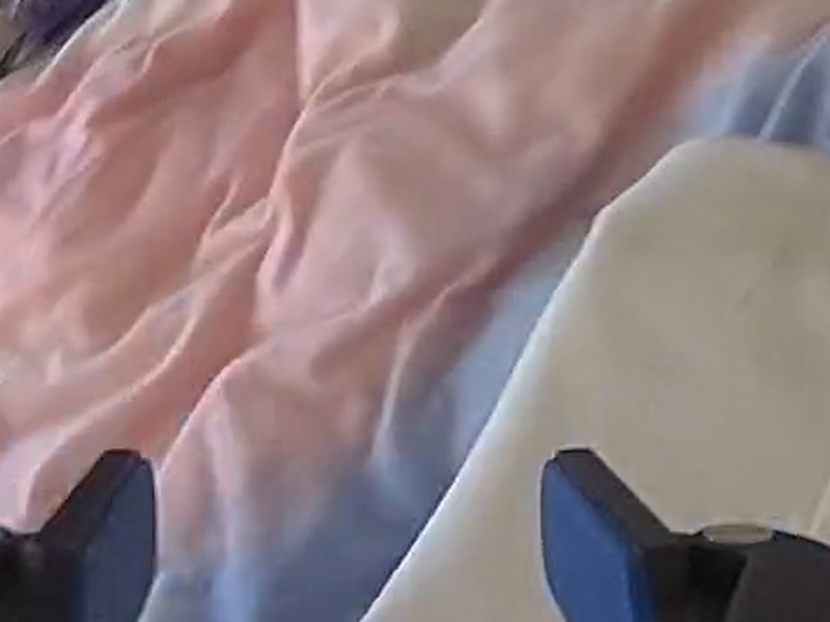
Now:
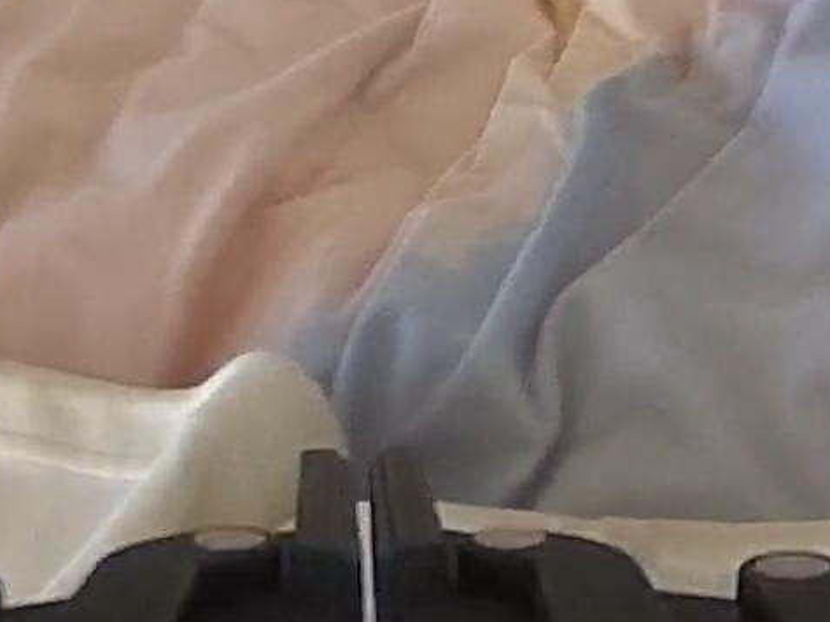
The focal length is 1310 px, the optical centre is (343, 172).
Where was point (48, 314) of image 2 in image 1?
[548, 24]
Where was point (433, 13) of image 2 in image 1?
out of view
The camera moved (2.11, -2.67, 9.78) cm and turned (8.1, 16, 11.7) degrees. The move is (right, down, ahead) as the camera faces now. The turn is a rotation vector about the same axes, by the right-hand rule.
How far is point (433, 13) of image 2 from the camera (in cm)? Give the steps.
Match in image 1: out of view, so can't triangulate
Depth by eye ≈ 39.0 cm
